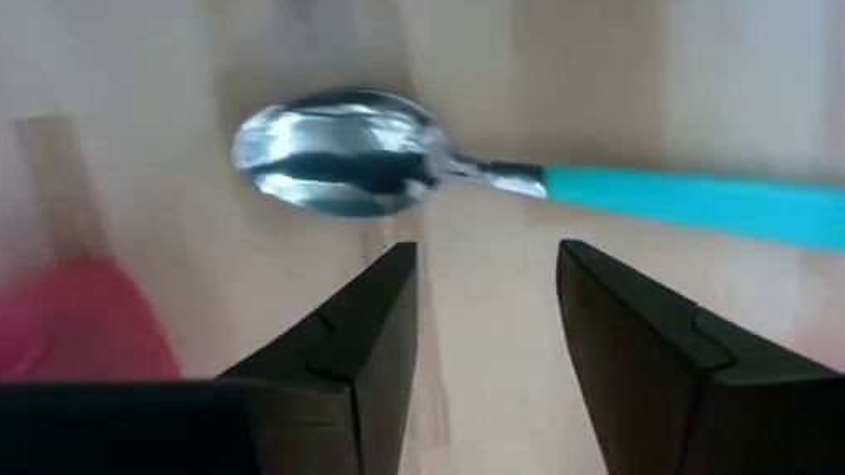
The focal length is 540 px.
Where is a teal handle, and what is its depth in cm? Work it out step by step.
Location: (826, 218)
Edge pixels: (723, 230), (732, 178)
Apparent size = sqrt((732 - 723)^2 + (230 - 178)^2) = 53 px
Actual size: about 1.6 cm
Depth = focal length * actual size / apparent size = 540 * 1.6 / 53 = 16.3 cm
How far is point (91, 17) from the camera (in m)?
0.153
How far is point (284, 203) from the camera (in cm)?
16.9
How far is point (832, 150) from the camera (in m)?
0.165
